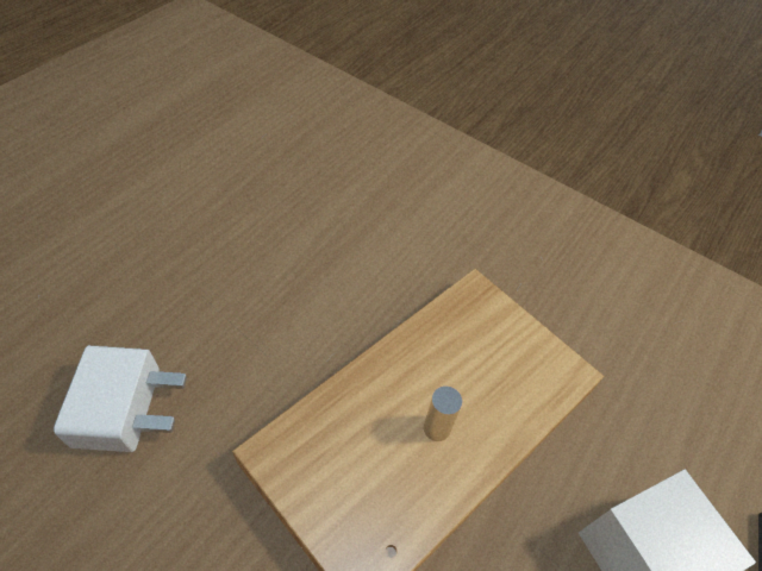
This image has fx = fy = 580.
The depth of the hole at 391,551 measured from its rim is 0.4cm.
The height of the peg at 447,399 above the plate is 3.0cm.
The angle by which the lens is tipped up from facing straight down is 36 deg.
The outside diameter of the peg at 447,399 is 1.3cm.
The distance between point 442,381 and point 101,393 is 15.6cm.
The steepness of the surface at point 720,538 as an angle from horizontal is 0 deg.
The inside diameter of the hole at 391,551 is 0.5cm.
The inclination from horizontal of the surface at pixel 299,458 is 0 deg.
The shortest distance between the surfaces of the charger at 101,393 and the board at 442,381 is 3.2cm.
